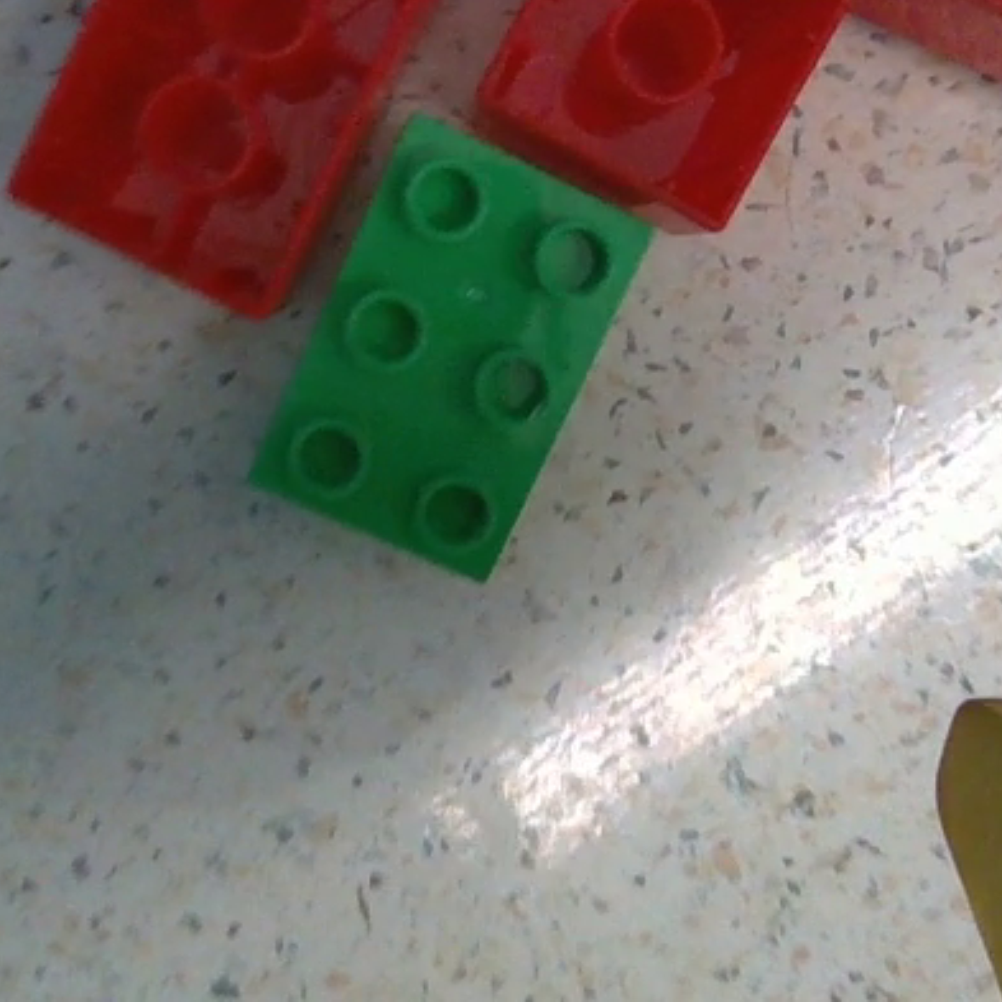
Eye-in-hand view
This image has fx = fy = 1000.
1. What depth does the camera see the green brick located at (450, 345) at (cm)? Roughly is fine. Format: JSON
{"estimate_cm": 12}
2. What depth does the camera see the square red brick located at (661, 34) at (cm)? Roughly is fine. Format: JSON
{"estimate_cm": 11}
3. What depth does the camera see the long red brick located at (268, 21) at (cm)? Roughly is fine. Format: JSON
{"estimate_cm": 11}
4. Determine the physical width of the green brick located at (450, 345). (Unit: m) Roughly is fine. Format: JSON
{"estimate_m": 0.03}
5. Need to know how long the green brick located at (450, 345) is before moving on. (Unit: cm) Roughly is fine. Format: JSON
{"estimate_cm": 5}
